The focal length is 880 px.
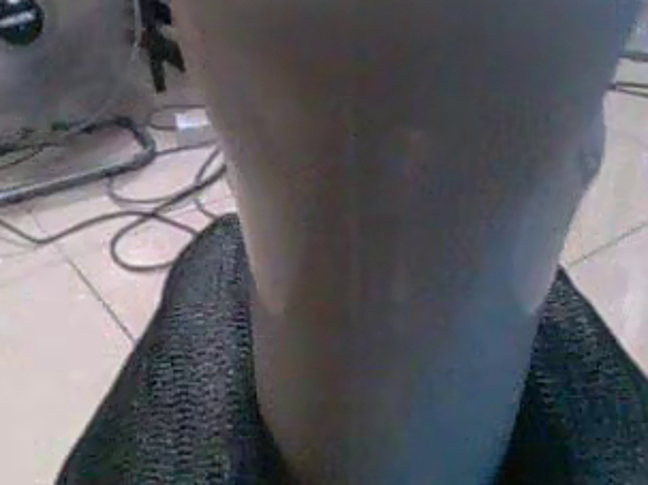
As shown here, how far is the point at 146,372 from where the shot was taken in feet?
0.23

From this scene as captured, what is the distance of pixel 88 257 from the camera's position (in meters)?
1.41

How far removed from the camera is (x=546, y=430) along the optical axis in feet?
0.21

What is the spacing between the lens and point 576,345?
69 millimetres

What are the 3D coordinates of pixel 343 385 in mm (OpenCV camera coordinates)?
(1, 9, 56)

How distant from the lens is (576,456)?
6.3cm

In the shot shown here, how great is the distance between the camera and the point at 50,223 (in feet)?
4.89

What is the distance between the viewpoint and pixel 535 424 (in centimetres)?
6.6

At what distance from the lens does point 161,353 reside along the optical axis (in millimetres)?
69

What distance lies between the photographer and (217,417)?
6.3cm
